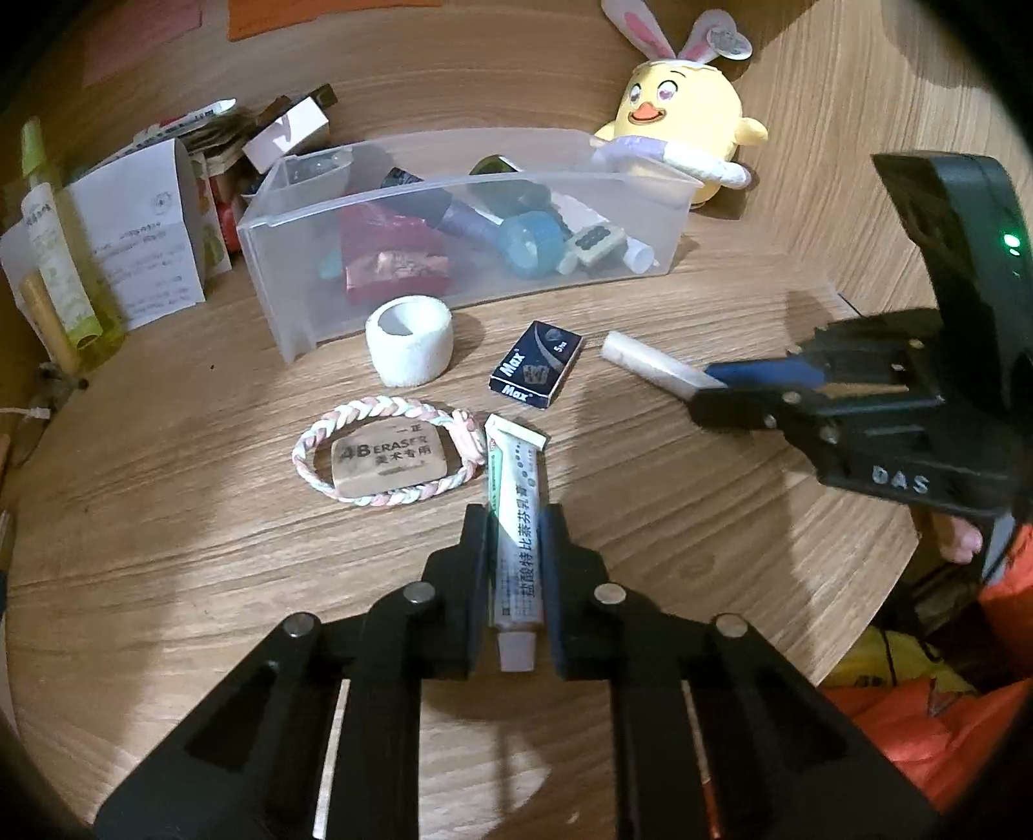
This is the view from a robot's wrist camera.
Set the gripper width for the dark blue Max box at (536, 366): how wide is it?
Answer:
0.030 m.
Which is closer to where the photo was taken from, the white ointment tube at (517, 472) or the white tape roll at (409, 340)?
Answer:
The white ointment tube.
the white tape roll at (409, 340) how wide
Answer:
0.038 m.
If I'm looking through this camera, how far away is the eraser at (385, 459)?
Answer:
0.130 m.
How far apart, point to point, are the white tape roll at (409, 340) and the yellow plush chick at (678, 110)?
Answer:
0.354 m.
